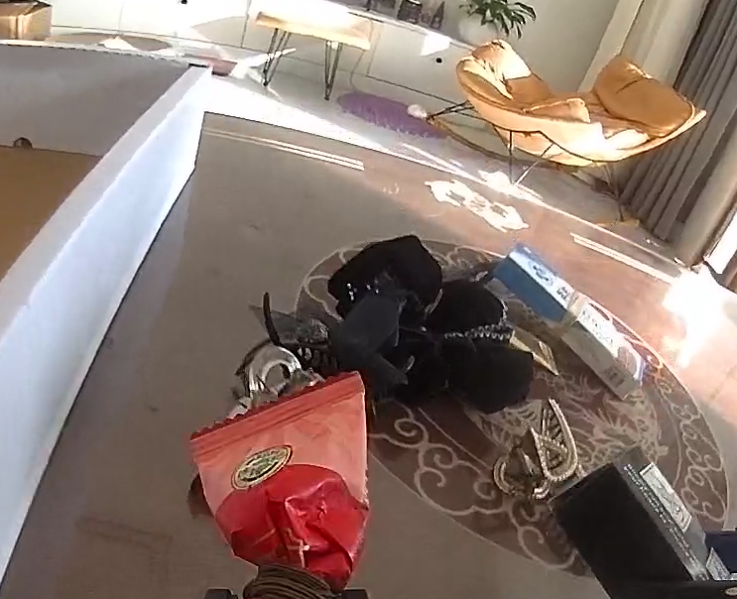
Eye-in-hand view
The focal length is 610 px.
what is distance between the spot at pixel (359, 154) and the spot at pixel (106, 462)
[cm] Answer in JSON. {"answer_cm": 48.4}
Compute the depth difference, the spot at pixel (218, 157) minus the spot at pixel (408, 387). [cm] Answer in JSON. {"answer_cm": 20.8}
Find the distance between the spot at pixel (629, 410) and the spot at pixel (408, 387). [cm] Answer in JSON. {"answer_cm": 20.2}
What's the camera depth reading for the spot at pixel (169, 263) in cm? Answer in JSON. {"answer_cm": 38.8}
